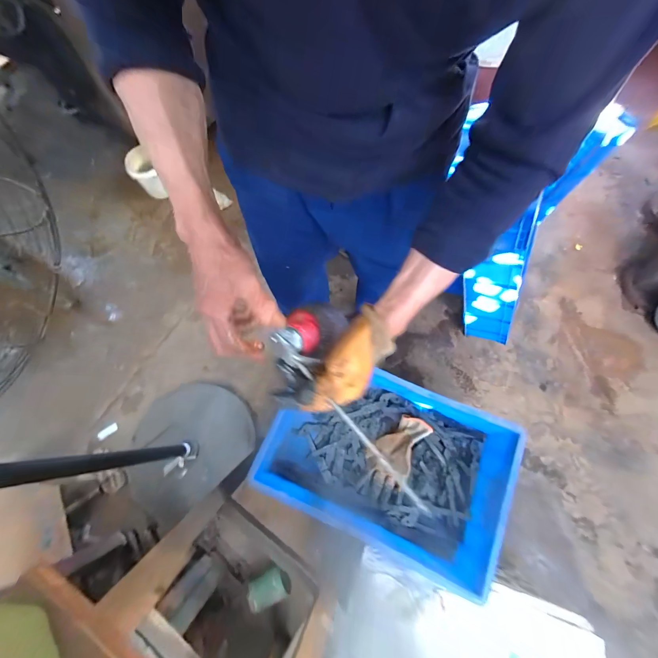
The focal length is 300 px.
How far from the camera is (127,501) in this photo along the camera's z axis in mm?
1025

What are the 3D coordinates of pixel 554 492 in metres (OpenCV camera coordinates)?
(0.769, 0.557, 1.021)

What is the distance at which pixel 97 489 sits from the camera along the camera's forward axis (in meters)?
1.030

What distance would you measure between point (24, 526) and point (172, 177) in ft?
3.461

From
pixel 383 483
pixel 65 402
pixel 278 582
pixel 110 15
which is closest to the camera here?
pixel 110 15

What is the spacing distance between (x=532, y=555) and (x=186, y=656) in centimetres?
102.6

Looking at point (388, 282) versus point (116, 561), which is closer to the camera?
point (388, 282)

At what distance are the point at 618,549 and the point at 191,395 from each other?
5.075ft

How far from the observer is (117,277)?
1.311 m

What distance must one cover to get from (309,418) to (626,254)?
1649 millimetres

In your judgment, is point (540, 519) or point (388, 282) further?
point (540, 519)

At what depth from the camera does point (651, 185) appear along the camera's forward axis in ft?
5.334

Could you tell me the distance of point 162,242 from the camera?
52.22 inches

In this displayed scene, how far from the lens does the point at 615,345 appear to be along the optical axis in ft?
3.670

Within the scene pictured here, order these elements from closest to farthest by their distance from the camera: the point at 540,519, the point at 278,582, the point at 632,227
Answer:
1. the point at 278,582
2. the point at 540,519
3. the point at 632,227

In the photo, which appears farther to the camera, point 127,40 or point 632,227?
point 632,227

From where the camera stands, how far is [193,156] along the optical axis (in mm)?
315

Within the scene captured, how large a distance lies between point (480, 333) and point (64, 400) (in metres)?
1.600

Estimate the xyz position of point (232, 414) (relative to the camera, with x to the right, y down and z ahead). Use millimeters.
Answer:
(-353, 314, 1102)

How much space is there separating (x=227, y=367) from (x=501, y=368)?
3.541 feet

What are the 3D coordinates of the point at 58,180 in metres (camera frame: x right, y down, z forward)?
(-1.470, -0.809, 1.628)

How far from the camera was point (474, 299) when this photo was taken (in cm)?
99.9

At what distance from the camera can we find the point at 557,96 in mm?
229
